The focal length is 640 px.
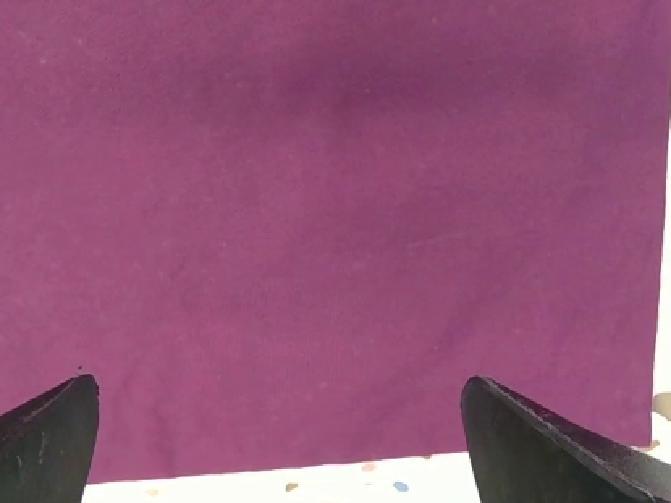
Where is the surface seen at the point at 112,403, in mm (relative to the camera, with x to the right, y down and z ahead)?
(-107, 73, 293)

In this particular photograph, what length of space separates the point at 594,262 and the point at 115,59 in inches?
7.11

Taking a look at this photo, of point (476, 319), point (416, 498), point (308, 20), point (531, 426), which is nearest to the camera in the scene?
point (531, 426)

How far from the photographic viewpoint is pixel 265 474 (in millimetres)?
317

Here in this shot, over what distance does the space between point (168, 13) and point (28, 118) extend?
6.6 centimetres

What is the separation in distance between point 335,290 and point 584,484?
0.548ft

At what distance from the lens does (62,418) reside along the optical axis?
11.8 centimetres

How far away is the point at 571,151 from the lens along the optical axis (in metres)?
0.217

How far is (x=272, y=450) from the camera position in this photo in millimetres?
302

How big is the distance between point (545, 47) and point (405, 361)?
130 millimetres

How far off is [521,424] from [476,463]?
1.12 inches

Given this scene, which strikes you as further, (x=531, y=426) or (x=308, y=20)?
(x=308, y=20)

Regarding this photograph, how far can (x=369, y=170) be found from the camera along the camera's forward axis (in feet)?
0.736

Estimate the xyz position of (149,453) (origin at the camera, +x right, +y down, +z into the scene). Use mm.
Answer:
(-95, 103, 311)

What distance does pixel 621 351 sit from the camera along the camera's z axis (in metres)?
0.258

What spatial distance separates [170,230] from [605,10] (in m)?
0.160

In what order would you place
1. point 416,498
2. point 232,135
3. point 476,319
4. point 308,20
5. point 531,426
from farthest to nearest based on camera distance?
point 416,498
point 476,319
point 232,135
point 308,20
point 531,426

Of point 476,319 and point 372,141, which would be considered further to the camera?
point 476,319

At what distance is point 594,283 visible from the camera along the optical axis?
24.2 centimetres

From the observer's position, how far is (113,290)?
0.848ft

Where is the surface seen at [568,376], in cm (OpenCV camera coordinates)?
(9.6, 5.2, 26.6)

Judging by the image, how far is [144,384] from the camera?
0.937 feet
